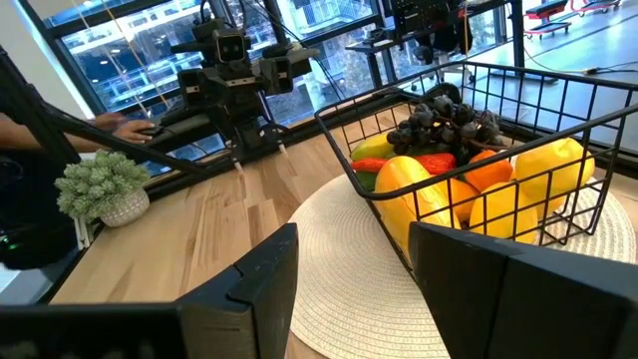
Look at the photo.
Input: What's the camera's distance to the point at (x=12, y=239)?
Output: 746 millimetres, roughly.
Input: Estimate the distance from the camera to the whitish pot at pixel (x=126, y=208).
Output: Roughly 636 millimetres.
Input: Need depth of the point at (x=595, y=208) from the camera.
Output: Maybe 288 millimetres.
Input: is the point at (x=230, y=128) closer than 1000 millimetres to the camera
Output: Yes
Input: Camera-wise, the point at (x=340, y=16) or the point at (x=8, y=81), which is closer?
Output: The point at (x=8, y=81) is nearer.
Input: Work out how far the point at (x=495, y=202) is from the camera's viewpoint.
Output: That's 294 millimetres.
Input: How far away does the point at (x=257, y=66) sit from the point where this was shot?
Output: Looks like 578 millimetres.
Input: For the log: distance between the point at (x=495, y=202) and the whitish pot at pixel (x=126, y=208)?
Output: The distance is about 649 millimetres.
